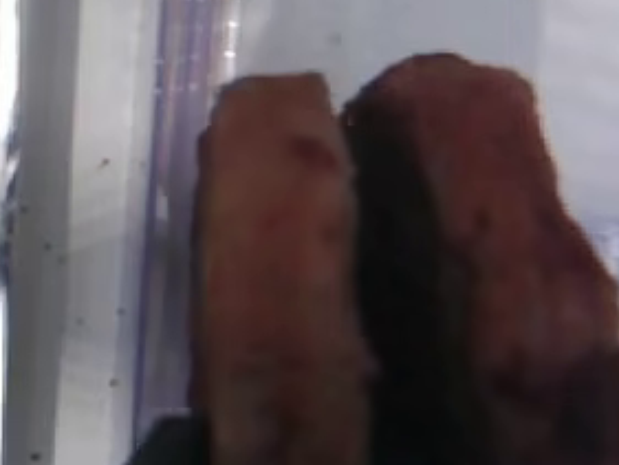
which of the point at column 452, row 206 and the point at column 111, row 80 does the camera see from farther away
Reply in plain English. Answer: The point at column 111, row 80 is the farther one.
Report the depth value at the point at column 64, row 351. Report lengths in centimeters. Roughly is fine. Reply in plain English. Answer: Roughly 19 cm.
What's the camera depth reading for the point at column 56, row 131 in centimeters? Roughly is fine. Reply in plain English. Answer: Looks like 18 cm.
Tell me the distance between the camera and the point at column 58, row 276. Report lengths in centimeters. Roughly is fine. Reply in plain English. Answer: It's roughly 18 cm from the lens.
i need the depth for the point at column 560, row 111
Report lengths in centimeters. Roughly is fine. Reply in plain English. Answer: Its depth is about 19 cm.
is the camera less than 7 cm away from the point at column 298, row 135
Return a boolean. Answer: False
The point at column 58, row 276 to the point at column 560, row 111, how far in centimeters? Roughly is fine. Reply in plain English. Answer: It's about 9 cm.
